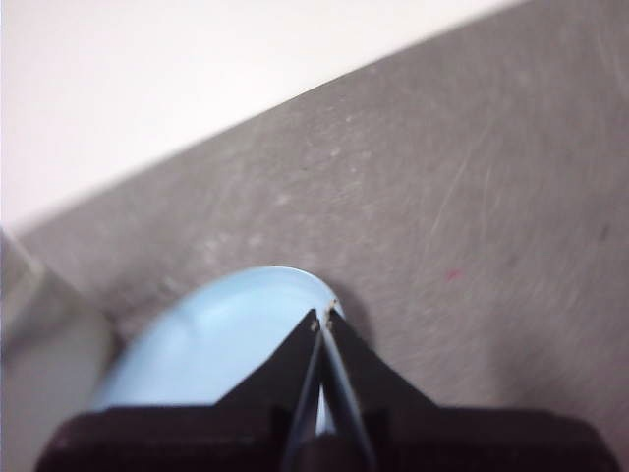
Q1. need to line the fingers up with the blue plate @ 215,345, which way, left or right? Use a full sentence.
A1. Horizontally, the blue plate @ 215,345 is offset from the gripper to the left.

Q2. How far is the steamer @ 38,353 displaced sideways from the gripper fingers? (Unit: millimetres) Use a full sentence.
A2. The left-right offset of the steamer @ 38,353 with respect to the end effector is 188 mm left.

Q3. To center the gripper's aim on the steamer @ 38,353, which vertical direction in the camera picture? Use a full sentence.
A3. Per the wrist feed, pointing the jaws at the steamer @ 38,353 needs a move down.

Q4. How far should the end effector advance along its axis to be level with the blue plate @ 215,345? (Unit: millimetres) Use a full sentence.
A4. Looking down the gripper's axis, the fingertips are behind the blue plate @ 215,345 by 174 mm.

